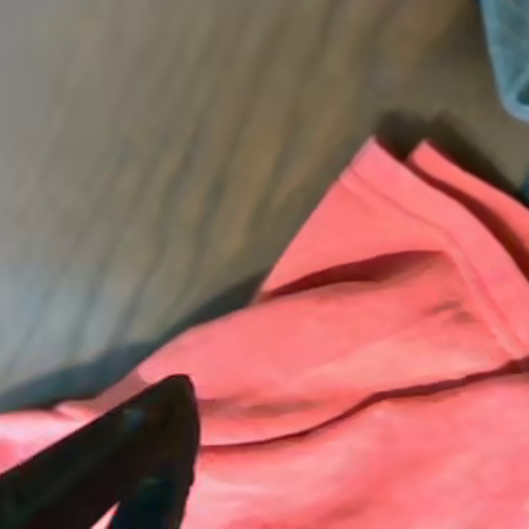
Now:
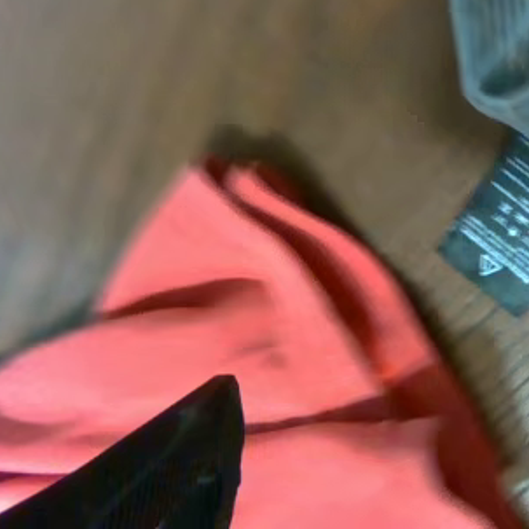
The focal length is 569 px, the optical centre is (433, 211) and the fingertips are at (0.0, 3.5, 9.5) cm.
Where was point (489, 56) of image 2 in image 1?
[521, 75]
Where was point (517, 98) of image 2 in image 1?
out of view
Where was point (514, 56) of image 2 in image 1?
out of view
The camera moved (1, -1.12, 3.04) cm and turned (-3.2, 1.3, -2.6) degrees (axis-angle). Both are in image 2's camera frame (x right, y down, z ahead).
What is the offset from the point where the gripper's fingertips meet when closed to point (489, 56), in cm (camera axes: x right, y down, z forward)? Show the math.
Same point in image 1: (521, 75)
Lens distortion: small
Without the rotation = (521, 75) rotated by (3.2, -1.3, 2.6) degrees = (516, 45)
Disparity in x = 516 − 489 = 27 px
Pixels from centre = 516 − 433 = 83 px
Depth = (focal length × move right − pixels from centre × move ahead) / disparity = (569 × 1 − 83 × 3.04) / 27 = (569 − 252.32) / 27 = 316.68 / 27 = 11.7 cm
Right of the camera = (x − centre x) × depth / focal length = (489 − 433) × 11.7 / 569 = 1.2 cm
Down from the camera = (y − centre y) × depth / focal length = (56 − 211) × 11.7 / 569 = -3.2 cm
Offset = (right, down, depth) − fingertips = (1.2, -3.2, 11.7) − (0.0, 3.5, 9.5) = (1.2, -6.7, 2.2) cm
Between the fingers? no
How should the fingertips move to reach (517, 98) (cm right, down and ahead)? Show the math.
Same point in image 1: out of view, so can't triangulate
Depth ≈ 10.1 cm
Right of the camera = (x − centre x) × depth / focal length = (517 − 433) × 10.1 / 569 = 1.5 cm
Down from the camera = (y − centre y) × depth / focal length = (98 − 211) × 10.1 / 569 = -2.0 cm
Offset = (right, down, depth) − fingertips = (1.5, -2.0, 10.1) − (0.0, 3.5, 9.5) = (1.5, -5.5, 0.6) cm
Between the fingers? no
